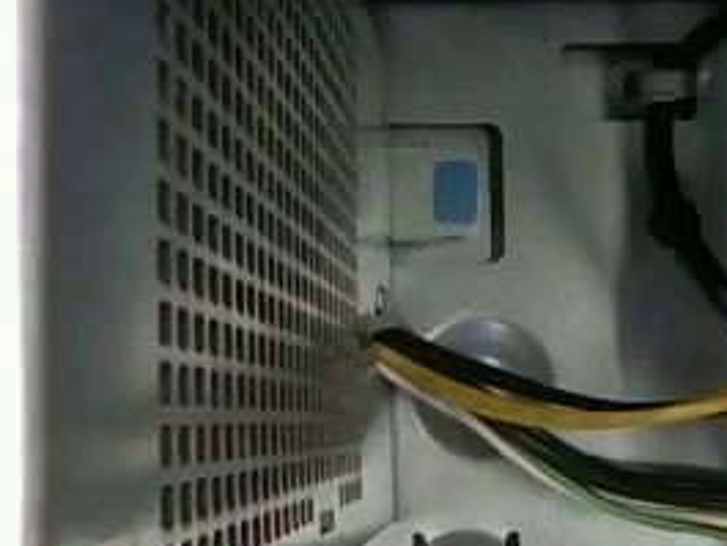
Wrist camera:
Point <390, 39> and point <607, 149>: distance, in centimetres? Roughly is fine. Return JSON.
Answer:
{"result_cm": 5}
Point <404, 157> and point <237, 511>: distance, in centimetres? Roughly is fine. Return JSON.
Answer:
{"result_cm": 13}
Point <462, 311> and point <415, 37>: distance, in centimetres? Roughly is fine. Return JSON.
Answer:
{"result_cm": 5}
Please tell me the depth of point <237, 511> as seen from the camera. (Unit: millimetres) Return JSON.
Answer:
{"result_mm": 94}
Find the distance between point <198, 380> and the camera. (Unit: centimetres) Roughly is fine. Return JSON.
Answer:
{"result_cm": 9}
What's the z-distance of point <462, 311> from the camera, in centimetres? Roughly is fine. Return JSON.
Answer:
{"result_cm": 21}
